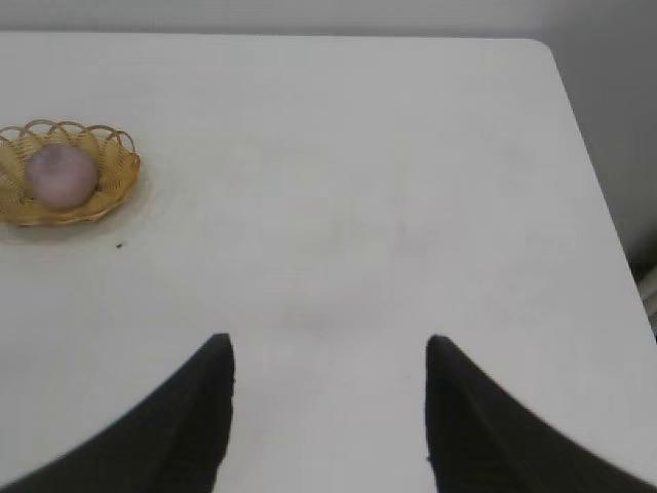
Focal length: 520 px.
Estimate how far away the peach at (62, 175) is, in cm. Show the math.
True size ≈ 6.3 cm
Edge pixels: (62, 144), (62, 209)
Size in the image = 209 - 144 = 65 px
Depth = focal length · true size / size in the image = 520 · 6.3 / 65 = 50.4 cm
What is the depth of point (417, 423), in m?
0.407
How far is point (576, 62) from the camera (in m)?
0.718
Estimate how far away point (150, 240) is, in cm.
50.1
